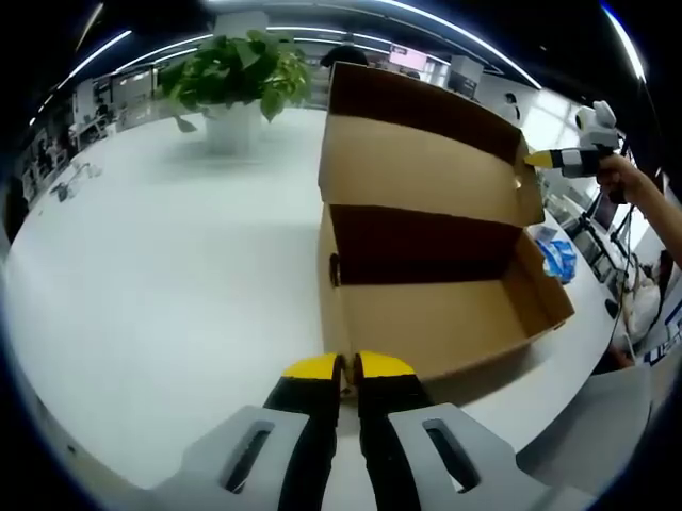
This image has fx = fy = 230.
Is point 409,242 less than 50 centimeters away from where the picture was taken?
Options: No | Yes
Yes
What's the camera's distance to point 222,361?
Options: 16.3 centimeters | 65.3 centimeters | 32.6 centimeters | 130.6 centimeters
16.3 centimeters
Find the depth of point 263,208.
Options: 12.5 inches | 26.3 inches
12.5 inches
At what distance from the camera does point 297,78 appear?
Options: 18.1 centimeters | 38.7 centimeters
38.7 centimeters
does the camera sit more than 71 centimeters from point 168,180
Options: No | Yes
No
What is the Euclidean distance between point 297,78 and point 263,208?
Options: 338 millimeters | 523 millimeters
338 millimeters
